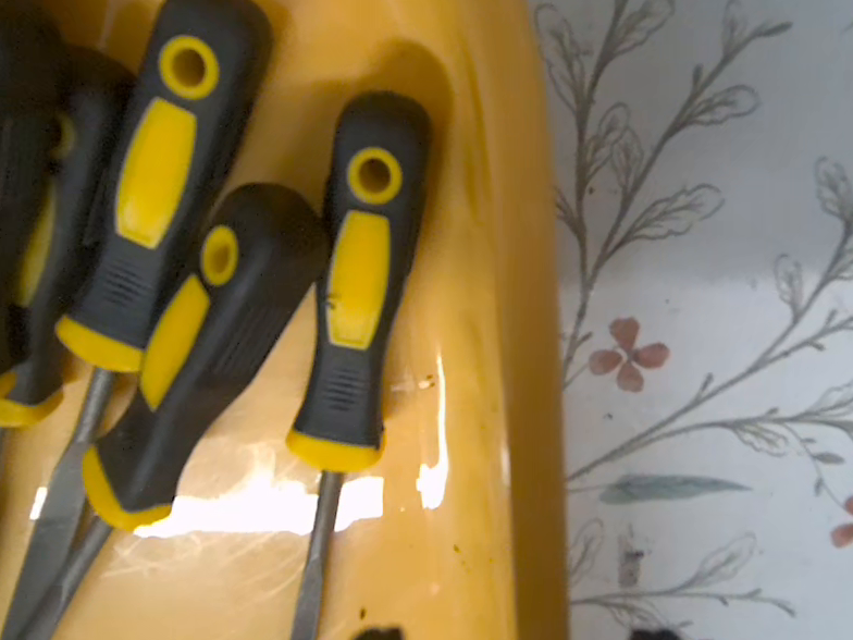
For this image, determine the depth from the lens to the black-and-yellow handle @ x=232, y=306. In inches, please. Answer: ~4.4in
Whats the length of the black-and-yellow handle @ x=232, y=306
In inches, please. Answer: ~2.5in
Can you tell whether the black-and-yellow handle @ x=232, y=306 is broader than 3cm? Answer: no
